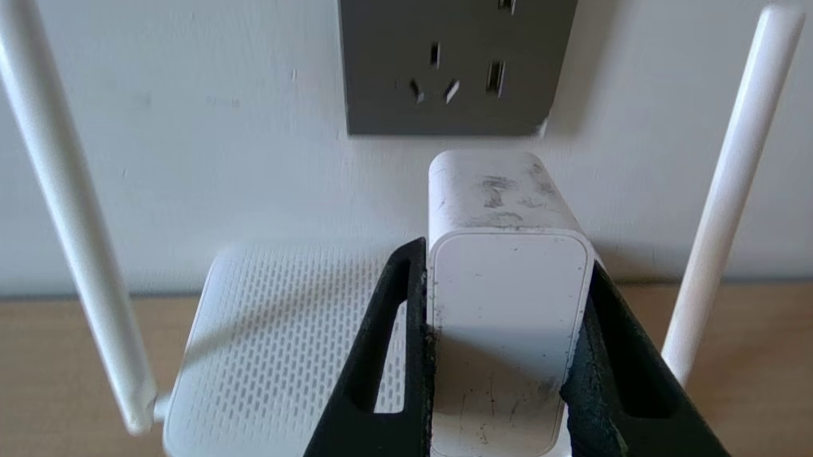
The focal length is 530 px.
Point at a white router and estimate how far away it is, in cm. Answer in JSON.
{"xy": [279, 363], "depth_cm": 22.4}
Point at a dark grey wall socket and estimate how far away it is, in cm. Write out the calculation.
Position in the image: (455, 62)
Opposite edges: (342, 62), (563, 62)
Apparent size = 563 - 342 = 221 px
Actual size: about 8.7 cm
Distance = focal length * actual size / apparent size = 530 * 8.7 / 221 = 20.9 cm
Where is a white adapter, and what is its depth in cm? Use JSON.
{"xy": [507, 322], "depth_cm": 9.5}
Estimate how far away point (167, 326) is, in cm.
26.2
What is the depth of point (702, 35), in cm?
22.2
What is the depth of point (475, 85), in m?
0.216
